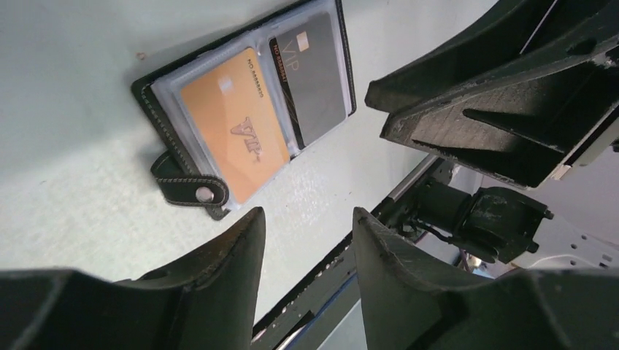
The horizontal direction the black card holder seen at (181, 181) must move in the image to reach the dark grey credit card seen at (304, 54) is right.
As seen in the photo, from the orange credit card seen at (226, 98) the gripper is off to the right.
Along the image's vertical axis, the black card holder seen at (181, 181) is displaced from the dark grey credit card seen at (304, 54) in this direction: down.
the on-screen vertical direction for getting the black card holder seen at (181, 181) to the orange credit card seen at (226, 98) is up
